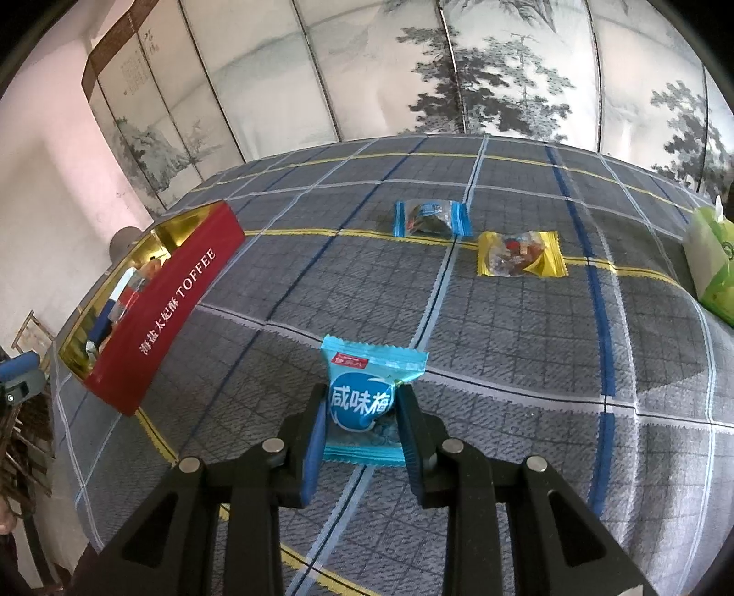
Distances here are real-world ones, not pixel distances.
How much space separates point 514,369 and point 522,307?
4.3cm

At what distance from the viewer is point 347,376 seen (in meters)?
0.11

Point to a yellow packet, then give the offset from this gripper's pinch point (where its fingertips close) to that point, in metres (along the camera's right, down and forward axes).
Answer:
[521, 253], offset (0.096, -0.075, 0.021)

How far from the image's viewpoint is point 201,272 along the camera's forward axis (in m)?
0.24

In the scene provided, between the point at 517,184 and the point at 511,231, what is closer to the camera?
the point at 511,231

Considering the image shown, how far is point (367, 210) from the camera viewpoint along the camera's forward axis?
0.857 feet

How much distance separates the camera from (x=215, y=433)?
13.8cm

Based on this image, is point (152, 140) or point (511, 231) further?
point (152, 140)

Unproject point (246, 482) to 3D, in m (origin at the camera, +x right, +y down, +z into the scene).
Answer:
(-0.030, 0.043, 0.061)

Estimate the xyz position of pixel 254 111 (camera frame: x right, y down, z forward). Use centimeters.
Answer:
(-45.5, -87.5, 90.1)

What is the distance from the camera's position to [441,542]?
0.271 ft

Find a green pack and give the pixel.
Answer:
[711,262]

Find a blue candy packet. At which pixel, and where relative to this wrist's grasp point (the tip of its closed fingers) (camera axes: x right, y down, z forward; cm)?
(367, 394), offset (0.1, -0.8, -2.8)

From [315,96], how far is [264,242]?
3.079ft

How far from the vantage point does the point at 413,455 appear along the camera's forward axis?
8.0 cm

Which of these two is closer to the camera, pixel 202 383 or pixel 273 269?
pixel 202 383

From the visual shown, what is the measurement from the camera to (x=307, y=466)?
0.07 metres

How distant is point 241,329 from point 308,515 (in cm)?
13.5

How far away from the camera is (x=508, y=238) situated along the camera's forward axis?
15.9cm

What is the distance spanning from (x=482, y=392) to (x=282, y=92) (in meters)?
1.21
